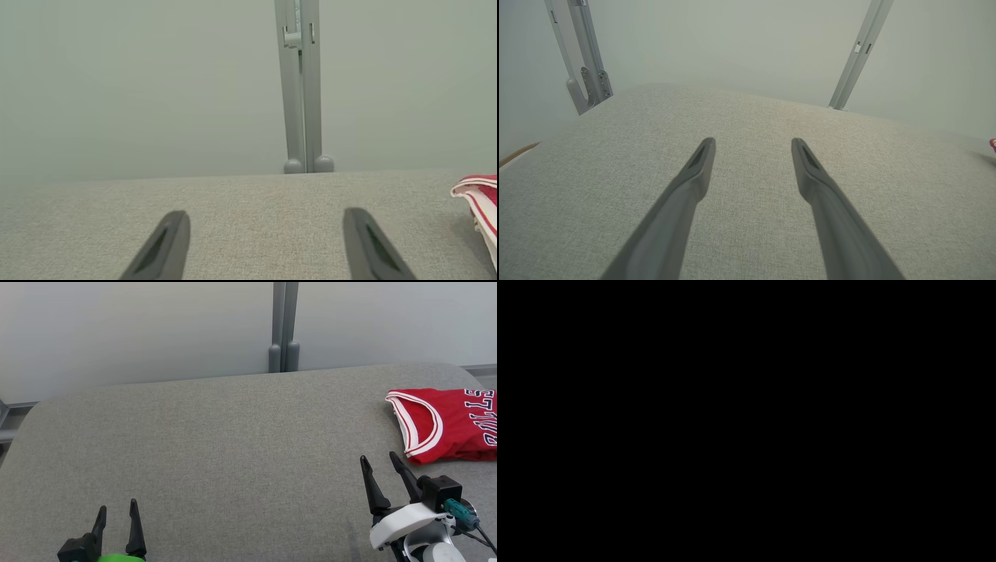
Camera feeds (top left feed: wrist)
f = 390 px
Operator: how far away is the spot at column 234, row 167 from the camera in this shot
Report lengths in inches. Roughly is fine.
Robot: 33
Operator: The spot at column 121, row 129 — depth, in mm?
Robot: 852
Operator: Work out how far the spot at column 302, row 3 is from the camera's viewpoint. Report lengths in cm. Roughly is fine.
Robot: 71
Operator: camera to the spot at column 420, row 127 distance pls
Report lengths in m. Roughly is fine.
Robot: 0.76
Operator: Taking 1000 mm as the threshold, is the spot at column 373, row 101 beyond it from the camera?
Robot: No
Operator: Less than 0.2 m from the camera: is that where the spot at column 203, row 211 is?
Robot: No
